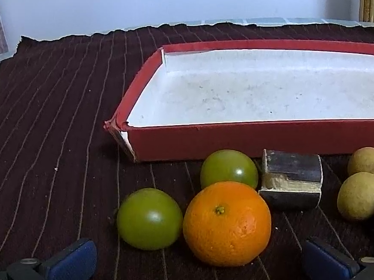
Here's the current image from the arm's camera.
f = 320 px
Tell me if the green tomato seen at column 149, row 218 would slide into a 5 centimetres opening without touching the sides.
Answer: yep
The green tomato seen at column 149, row 218 — depth?
Answer: 15.3 centimetres
How far is the round orange seen at column 226, row 222 from where the picture was taken?
Answer: 14.0 centimetres
